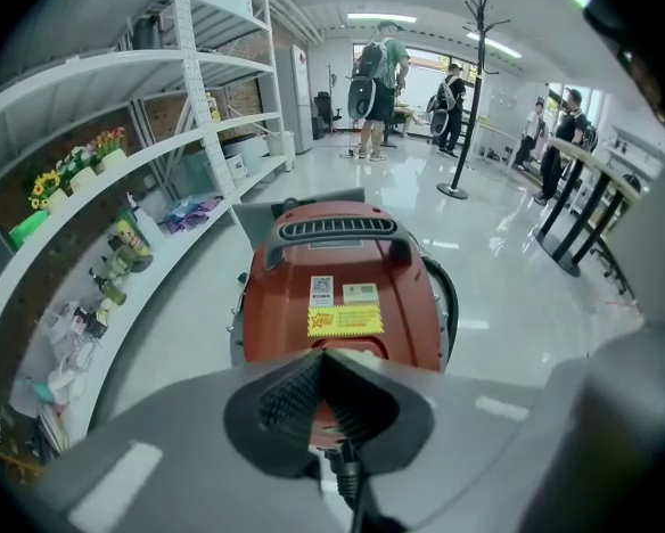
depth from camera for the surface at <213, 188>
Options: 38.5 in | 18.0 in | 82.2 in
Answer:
38.5 in
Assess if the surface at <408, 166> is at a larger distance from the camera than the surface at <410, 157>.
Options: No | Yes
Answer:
No
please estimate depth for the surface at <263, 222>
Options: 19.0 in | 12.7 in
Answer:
12.7 in
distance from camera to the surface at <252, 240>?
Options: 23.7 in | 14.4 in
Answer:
14.4 in
